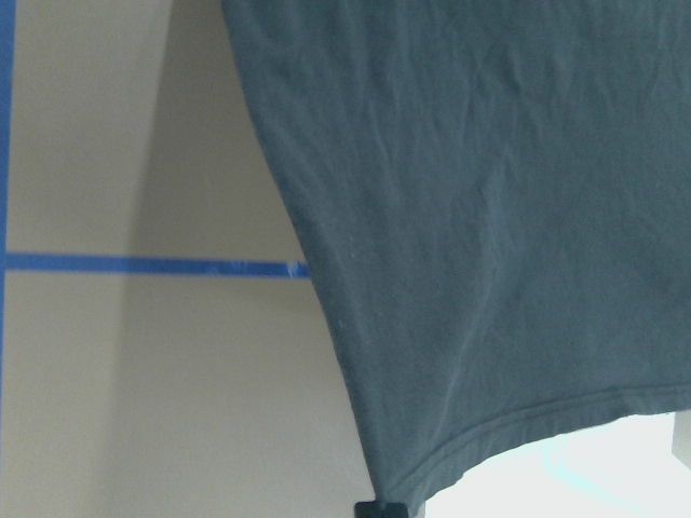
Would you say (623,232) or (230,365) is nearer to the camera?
(230,365)

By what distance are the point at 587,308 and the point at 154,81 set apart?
1.031ft

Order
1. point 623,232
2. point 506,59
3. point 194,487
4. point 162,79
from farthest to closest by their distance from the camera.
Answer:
1. point 623,232
2. point 506,59
3. point 194,487
4. point 162,79

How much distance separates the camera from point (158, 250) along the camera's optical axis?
0.28 m

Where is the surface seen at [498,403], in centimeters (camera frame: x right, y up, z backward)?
(9.3, -8.6, -30.7)

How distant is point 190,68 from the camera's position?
285 mm

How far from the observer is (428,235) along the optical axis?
287 millimetres

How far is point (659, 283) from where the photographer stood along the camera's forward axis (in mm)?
372

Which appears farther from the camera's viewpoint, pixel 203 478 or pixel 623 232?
pixel 623 232

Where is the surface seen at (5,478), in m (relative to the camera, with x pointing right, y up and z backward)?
(-0.179, -0.114, -0.262)

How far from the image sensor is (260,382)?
31.3 centimetres

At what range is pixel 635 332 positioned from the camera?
1.203ft

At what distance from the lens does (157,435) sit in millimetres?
291

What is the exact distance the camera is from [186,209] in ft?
0.95

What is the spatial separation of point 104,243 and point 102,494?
0.14 meters

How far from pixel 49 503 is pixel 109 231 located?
151mm

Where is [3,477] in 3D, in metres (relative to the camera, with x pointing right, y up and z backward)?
(-0.180, -0.113, -0.262)

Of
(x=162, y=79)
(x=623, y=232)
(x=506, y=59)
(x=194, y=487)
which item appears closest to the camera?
(x=162, y=79)

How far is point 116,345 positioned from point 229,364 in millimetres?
64

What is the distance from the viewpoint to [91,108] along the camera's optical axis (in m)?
0.27

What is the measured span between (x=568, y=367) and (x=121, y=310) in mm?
287

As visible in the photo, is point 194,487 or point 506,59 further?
point 506,59

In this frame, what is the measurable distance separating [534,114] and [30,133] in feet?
0.99
